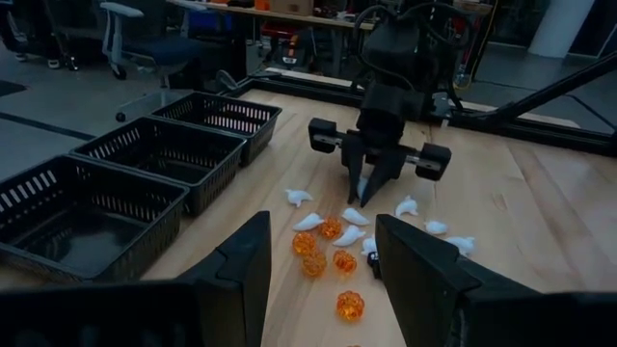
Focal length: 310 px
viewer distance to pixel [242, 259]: 7.0 centimeters
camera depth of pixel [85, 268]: 26.7 centimeters
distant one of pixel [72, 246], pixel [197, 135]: pixel [197, 135]
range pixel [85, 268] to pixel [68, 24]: 390.0 centimeters
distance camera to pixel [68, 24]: 306.5 centimeters
